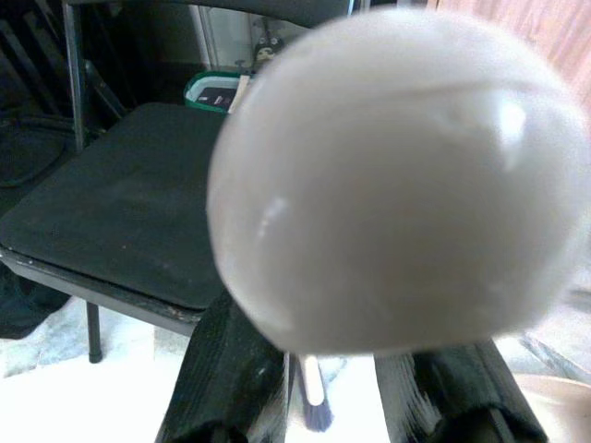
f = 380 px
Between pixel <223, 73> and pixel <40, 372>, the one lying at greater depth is pixel <223, 73>.
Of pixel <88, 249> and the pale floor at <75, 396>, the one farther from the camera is the pale floor at <75, 396>.
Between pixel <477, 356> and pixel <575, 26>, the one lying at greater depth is pixel <575, 26>.
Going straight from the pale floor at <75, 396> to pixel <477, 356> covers 92.3 centimeters.
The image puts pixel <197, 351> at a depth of 6.3 centimeters.
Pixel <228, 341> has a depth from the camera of 6.4 centimeters.
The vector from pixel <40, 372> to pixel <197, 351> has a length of 96.8 centimeters.
